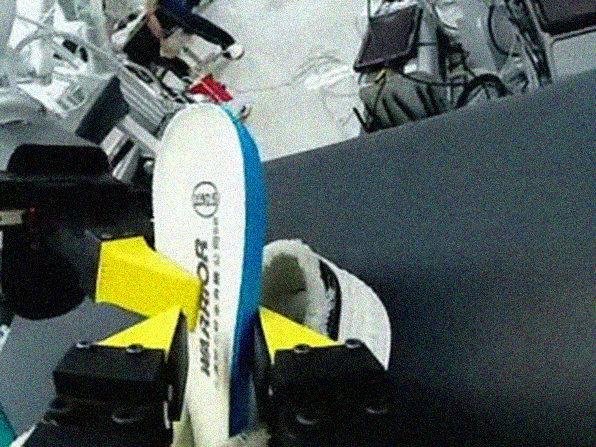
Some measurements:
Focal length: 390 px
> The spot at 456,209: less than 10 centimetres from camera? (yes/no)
no
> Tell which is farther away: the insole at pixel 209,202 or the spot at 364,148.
spot at 364,148
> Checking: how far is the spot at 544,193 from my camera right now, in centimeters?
16
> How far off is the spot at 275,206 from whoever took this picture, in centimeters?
27
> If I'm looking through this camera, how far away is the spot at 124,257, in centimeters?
13
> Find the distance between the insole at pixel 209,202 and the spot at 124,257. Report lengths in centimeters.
4
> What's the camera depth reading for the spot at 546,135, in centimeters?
17
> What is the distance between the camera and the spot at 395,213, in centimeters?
21
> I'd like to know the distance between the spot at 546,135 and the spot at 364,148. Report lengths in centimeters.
12
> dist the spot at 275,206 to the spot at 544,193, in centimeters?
18
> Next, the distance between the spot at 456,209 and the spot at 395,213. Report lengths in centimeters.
4
